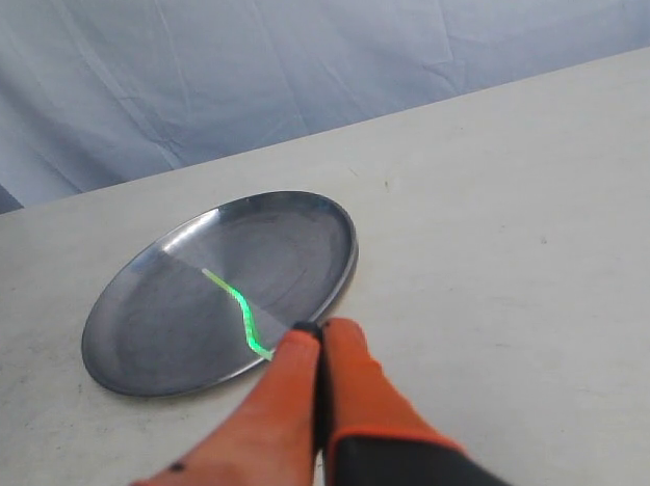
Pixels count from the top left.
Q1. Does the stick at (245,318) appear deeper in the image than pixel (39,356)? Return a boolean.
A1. false

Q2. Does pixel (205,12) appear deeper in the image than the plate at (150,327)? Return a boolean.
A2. true

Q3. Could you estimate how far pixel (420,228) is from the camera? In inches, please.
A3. I'd estimate 17.5 inches.

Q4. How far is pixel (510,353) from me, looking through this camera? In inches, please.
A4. Roughly 12.5 inches.

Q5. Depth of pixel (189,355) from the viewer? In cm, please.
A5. 41.1 centimeters, roughly.

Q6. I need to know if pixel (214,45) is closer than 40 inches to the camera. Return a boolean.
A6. true

